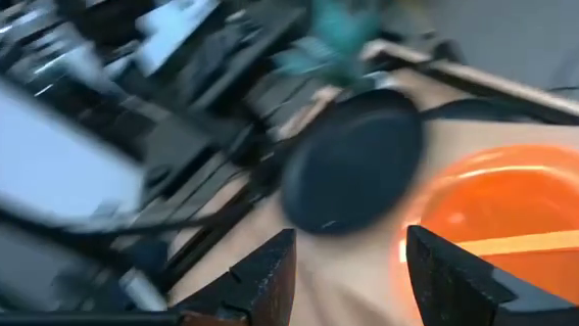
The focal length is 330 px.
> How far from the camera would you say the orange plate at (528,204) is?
around 24.0 centimeters
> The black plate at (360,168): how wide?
around 17.2 centimeters
